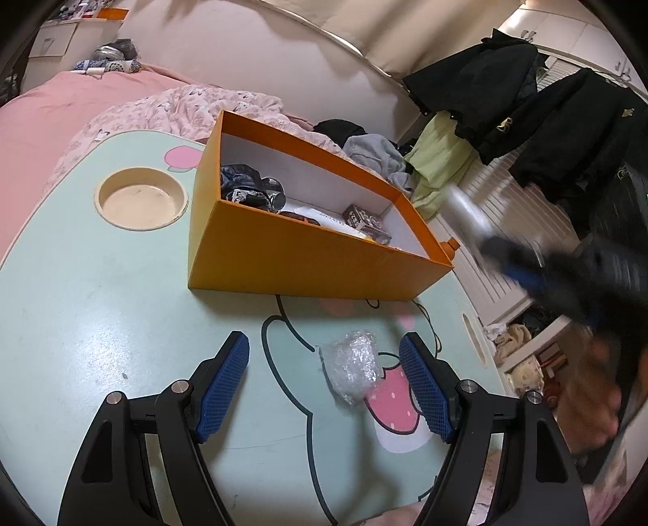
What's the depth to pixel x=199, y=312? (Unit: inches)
5.5 inches

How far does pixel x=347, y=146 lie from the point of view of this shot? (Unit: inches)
43.4 inches

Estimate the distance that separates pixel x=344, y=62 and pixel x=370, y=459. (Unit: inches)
55.3 inches

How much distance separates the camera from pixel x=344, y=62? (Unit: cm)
93.2 centimetres

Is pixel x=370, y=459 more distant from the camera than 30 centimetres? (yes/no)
no

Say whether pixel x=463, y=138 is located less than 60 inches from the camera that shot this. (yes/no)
yes

